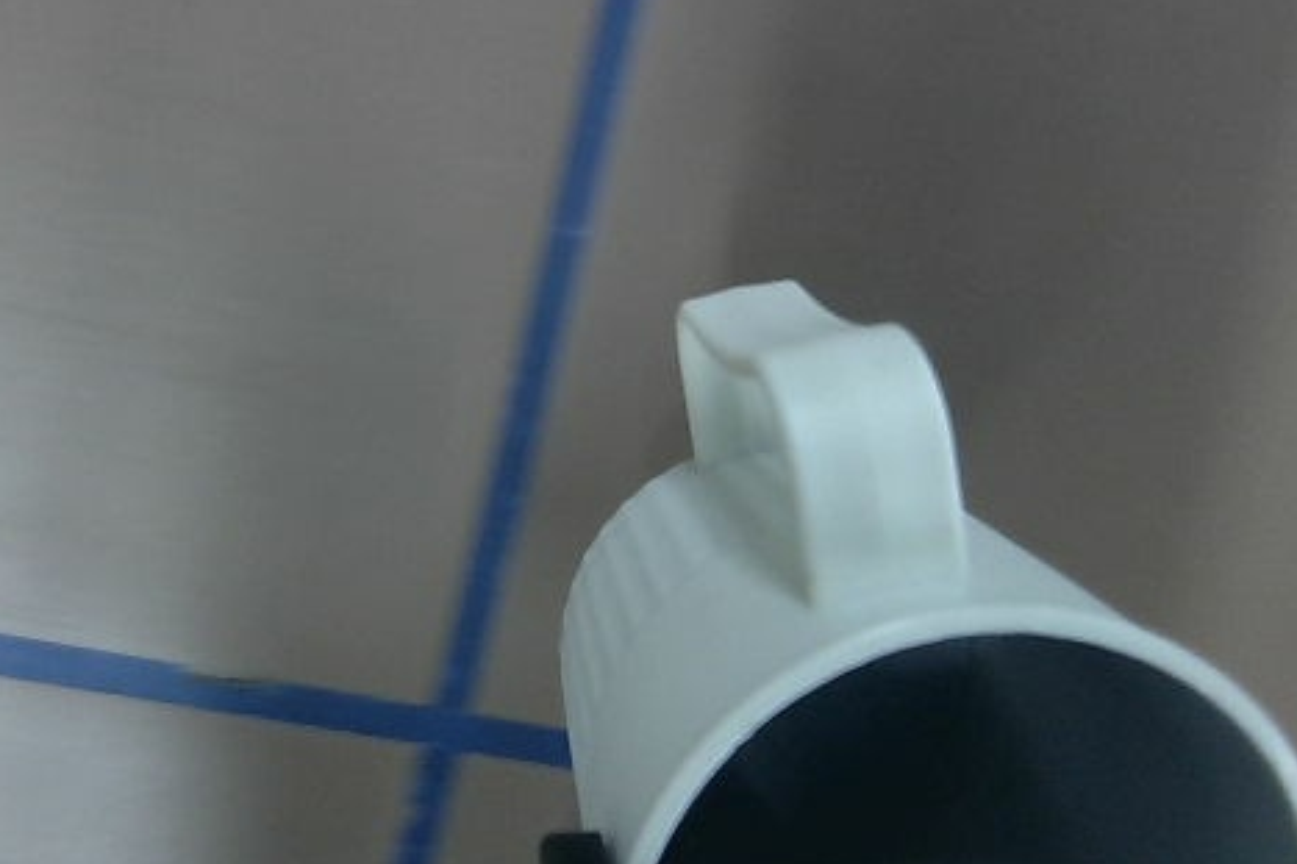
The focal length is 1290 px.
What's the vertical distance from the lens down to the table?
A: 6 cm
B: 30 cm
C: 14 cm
B
